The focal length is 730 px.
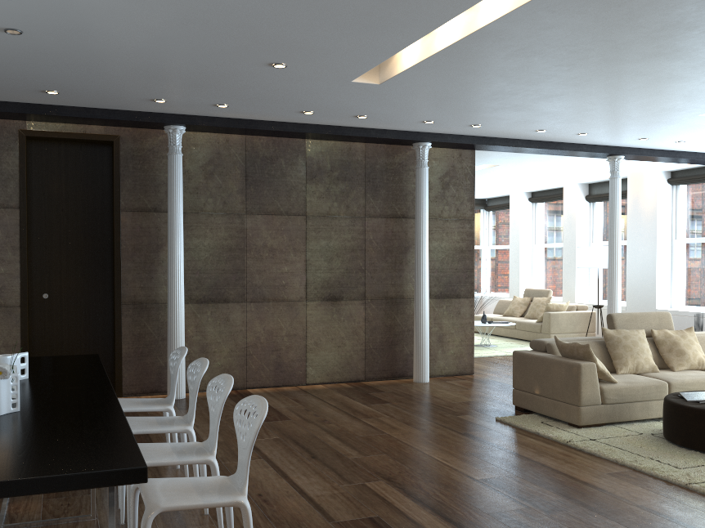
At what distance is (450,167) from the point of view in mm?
9253

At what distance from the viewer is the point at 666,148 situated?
9894 millimetres

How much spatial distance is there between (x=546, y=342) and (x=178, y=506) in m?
4.82

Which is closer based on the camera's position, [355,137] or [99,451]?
[99,451]

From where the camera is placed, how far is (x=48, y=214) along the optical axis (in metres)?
7.68

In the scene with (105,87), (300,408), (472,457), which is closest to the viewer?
(472,457)

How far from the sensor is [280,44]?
5.17 meters

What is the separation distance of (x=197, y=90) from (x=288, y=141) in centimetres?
204

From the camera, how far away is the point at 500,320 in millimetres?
13985

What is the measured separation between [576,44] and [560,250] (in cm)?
1040

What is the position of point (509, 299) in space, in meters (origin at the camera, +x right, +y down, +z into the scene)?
(3.24, 0.74, 15.06)

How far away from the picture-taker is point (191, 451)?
387cm

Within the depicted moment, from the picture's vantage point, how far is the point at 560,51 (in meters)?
5.35

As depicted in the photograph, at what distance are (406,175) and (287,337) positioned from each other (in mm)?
2483

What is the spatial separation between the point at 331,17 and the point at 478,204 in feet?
43.7

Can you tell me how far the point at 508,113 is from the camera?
7.56 metres

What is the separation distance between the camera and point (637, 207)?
1272cm

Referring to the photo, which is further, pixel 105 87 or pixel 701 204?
pixel 701 204

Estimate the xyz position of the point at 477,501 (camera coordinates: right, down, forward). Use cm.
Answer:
(76, 145, 439)

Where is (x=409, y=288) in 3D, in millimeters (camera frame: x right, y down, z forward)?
(707, 312, 9037)

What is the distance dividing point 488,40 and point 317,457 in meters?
3.24

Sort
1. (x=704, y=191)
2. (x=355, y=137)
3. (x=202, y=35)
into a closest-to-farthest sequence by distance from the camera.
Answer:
(x=202, y=35) → (x=355, y=137) → (x=704, y=191)

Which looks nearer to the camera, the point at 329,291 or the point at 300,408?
the point at 300,408
